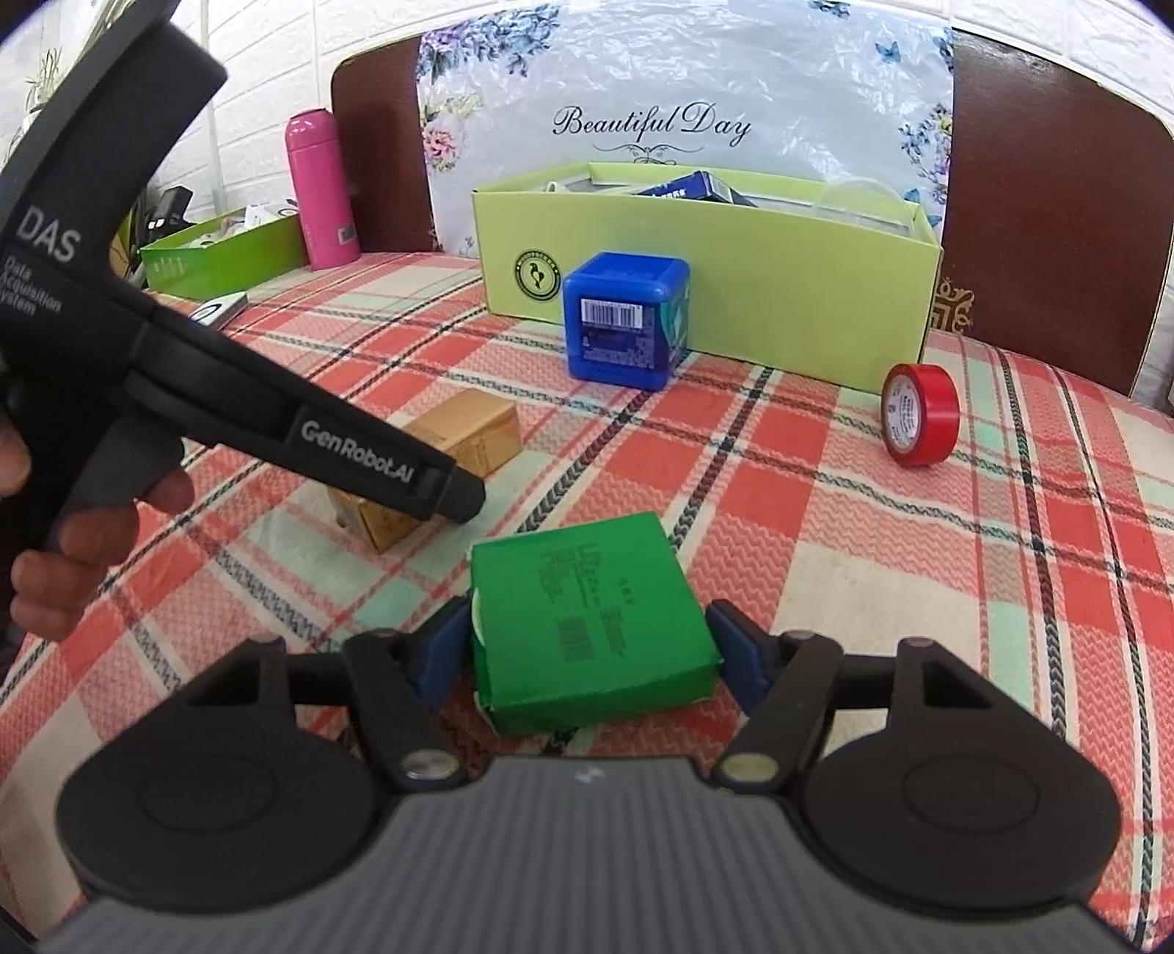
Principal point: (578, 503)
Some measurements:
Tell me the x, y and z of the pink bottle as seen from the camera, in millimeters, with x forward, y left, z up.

(507, 307, 323)

